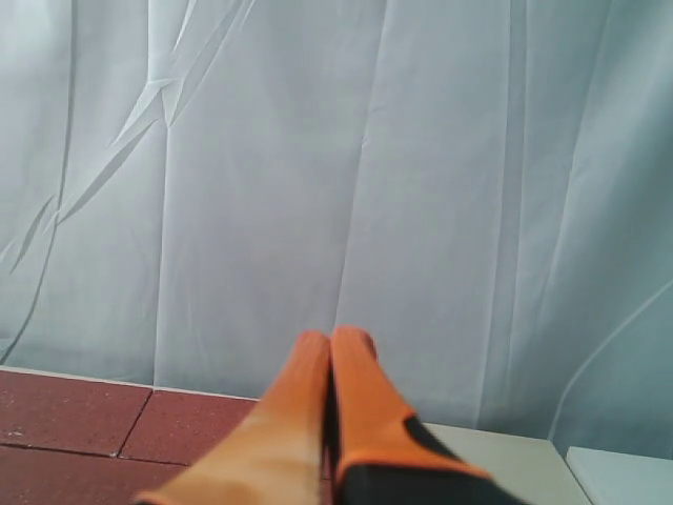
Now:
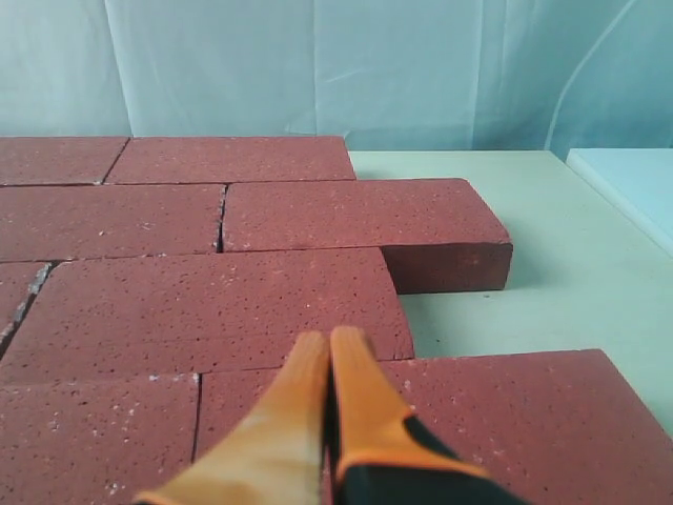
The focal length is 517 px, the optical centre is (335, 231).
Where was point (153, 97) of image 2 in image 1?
[183, 337]
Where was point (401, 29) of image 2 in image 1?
[418, 313]
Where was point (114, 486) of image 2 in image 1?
out of view
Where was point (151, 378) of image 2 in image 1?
out of view
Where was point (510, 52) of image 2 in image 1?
[517, 347]
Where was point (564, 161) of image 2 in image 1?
[563, 457]
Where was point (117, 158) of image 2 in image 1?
[137, 419]
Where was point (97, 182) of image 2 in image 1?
[113, 454]
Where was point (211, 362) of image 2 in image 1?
out of view
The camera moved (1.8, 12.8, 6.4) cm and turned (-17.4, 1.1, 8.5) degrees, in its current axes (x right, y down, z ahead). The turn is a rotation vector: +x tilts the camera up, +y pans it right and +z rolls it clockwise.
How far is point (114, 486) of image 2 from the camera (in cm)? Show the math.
Match in image 1: out of view, so can't triangulate
Depth ≈ 23.1 cm
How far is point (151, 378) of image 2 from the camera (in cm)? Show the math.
Match in image 1: out of view, so can't triangulate
Depth ≈ 28.3 cm
